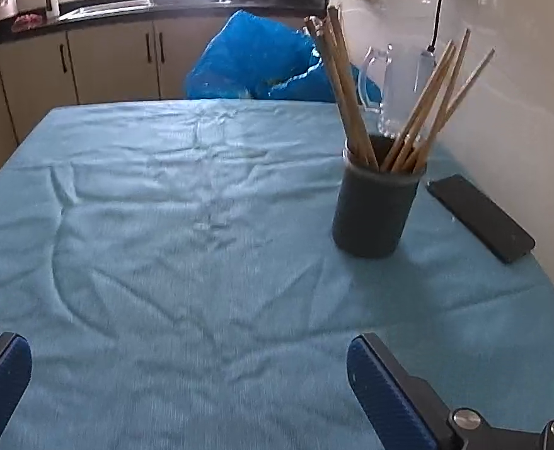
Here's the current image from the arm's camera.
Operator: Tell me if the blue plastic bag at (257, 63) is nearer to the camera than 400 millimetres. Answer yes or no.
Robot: no
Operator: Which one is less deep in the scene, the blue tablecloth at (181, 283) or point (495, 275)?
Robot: the blue tablecloth at (181, 283)
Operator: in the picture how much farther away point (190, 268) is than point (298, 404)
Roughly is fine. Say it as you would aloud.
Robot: ninety-four millimetres
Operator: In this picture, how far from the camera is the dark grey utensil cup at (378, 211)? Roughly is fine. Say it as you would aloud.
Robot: three hundred forty-eight millimetres
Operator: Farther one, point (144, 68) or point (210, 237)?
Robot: point (144, 68)
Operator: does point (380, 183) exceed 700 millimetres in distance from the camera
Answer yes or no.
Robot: no
